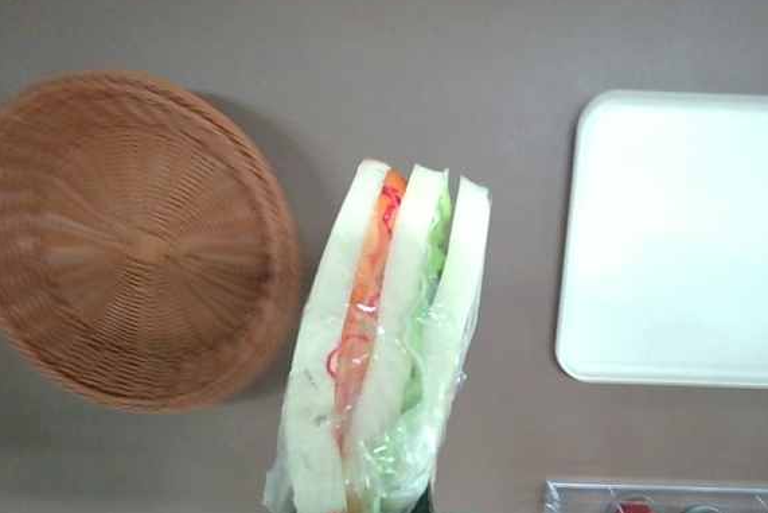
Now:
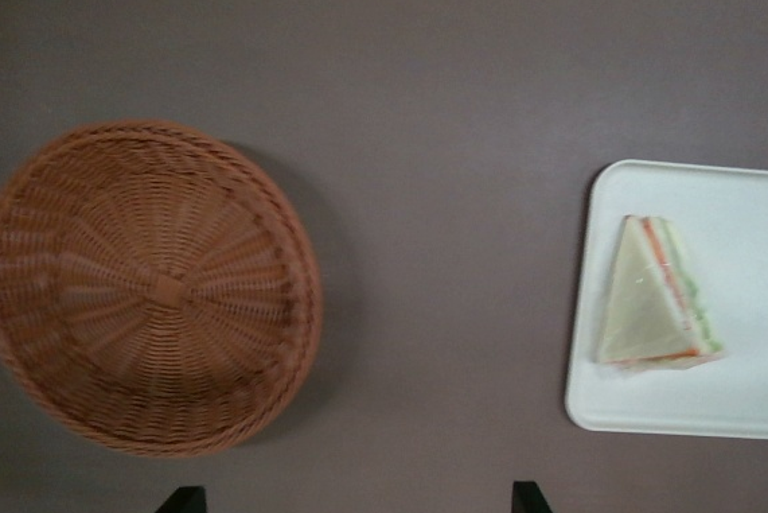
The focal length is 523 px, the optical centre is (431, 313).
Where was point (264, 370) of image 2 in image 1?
[246, 325]
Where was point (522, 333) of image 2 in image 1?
[508, 281]
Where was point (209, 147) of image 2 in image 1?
[170, 94]
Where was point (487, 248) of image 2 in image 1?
hidden
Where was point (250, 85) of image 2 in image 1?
[216, 30]
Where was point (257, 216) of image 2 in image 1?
[230, 167]
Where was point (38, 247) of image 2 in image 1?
[17, 206]
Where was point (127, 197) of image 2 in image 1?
[100, 153]
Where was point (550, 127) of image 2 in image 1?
[531, 60]
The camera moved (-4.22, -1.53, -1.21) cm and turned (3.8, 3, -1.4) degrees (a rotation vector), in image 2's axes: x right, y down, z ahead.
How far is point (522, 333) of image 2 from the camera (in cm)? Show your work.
In image 1: (508, 281)
Lens distortion: small
Without the rotation = (508, 281) rotated by (-3.8, -3, 1.4) degrees = (480, 317)
Shift in x = 480 - 522 = -42 px
Pixels from centre = 480 - 431 = 49 px
Depth = (focal length · move right - pixels from centre · move ahead) / shift = (523 · (-4.22) - 49 · (-1.21)) / (-42) = (-2207.06 - (-59.29)) / (-42) = -2147.77 / (-42) = 51.1 cm
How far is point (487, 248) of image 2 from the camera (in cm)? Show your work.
In image 1: hidden, so can't triangulate
Depth ≈ 50.1 cm
